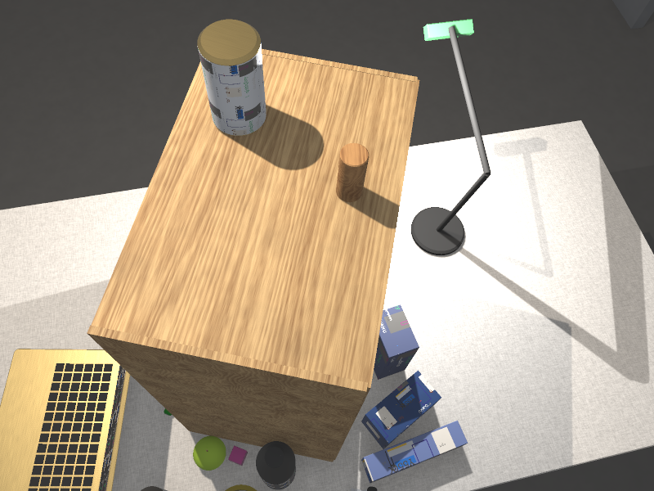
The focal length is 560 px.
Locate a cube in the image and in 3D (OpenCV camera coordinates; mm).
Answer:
[238,455], at (-165, 389, 1036)

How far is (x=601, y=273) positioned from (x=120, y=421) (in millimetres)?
1053

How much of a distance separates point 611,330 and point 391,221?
0.82m

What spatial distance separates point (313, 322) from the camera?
57.1cm

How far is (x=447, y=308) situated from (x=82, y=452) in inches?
30.67

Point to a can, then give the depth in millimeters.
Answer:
(233,76), 584 millimeters

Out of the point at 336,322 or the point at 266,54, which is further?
the point at 266,54

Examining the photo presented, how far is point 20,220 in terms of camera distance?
126.9cm

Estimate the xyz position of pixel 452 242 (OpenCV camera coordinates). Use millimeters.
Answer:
(286, -7, 1274)

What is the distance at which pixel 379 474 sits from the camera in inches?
40.12

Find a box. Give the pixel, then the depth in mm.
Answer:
[400, 409], 1042 mm

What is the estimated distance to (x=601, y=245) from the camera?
1.31 meters

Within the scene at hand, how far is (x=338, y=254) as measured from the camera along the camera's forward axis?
608 millimetres

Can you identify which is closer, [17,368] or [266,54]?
[266,54]

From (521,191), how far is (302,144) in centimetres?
86.1

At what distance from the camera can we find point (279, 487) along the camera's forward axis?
984 mm

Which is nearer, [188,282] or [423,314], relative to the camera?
[188,282]

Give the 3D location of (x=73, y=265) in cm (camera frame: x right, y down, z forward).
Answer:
(-55.5, 4.4, 122.4)

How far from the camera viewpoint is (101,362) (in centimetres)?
111.8

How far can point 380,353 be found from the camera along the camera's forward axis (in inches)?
41.34

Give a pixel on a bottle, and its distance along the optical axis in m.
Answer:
(276,465), 0.859 m
